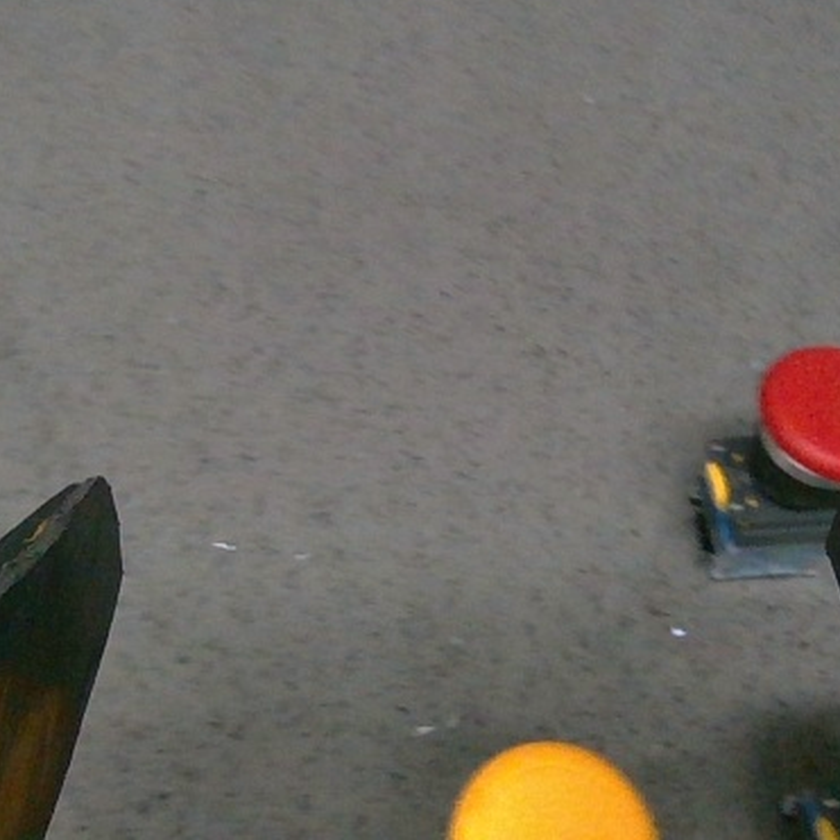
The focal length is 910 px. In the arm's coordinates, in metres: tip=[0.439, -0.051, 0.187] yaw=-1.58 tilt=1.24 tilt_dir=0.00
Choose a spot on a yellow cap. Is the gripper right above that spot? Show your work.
Yellow cap: pixel (544, 789)
Where the gripper would land: (417, 830)
Gap right in the picture ≈ 0.021 m
Gap up in the picture ≈ -0.008 m (measured parallel to the ground, though from here the point appears above the landing spot)
Picture right, in the arm's axes = (cos(yaw), sin(yaw)) = (cos(-1.58), sin(-1.58)) = (-0.009, -1.000)
Picture up, in the arm's axes = (-sin(yaw), cos(yaw)) = (1.000, -0.009)
Move = gap right × picture right + gap up × picture up = 0.021 × (-0.009, -1.000) + (-0.008) × (1.000, -0.009) = (-0.008, -0.021) m
Target = tip + move = (0.439, -0.051) + (-0.008, -0.021) = (0.431, -0.072) m
Length of the move = √((-0.008)² + (-0.021)²) = 0.022 m
Lined up (within 0.02 m)? 0.022 ≥ 0.02, so no
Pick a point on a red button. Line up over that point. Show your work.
Red button: pixel (836, 408)
Where the gripper would land: (417, 830)
Gap right in the picture ≈ 0.101 m
Gap up in the picture ≈ 0.076 m
Picture right, in the arm's axes = (cos(yaw), sin(yaw)) = (cos(-1.58), sin(-1.58)) = (-0.009, -1.000)
Picture up, in the arm's axes = (-sin(yaw), cos(yaw)) = (1.000, -0.009)
Move = gap right × picture right + gap up × picture up = 0.101 × (-0.009, -1.000) + 0.076 × (1.000, -0.009) = (0.075, -0.102) m
Target = tip + move = (0.439, -0.051) + (0.075, -0.102) = (0.514, -0.153) m
Length of the move = √(0.075² + (-0.102)²) = 0.127 m
Lined up before the move (within 0.02 m)? 0.127 ≥ 0.02, so no
